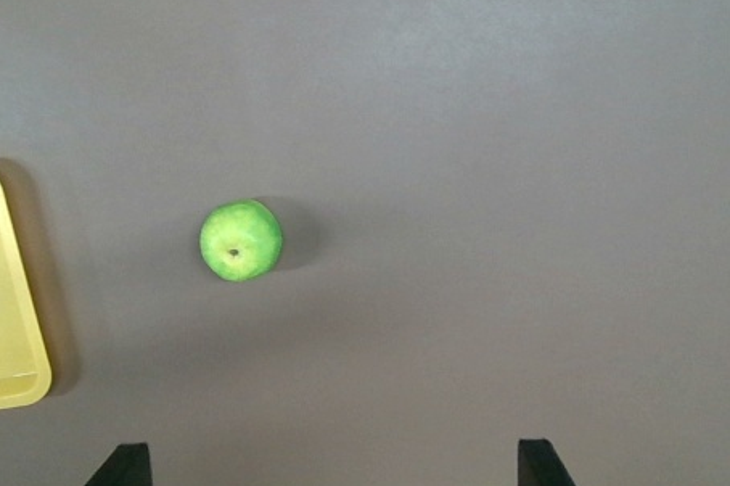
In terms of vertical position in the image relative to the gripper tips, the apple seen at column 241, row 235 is further up.
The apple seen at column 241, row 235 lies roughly 17.3 inches from the fingertips.
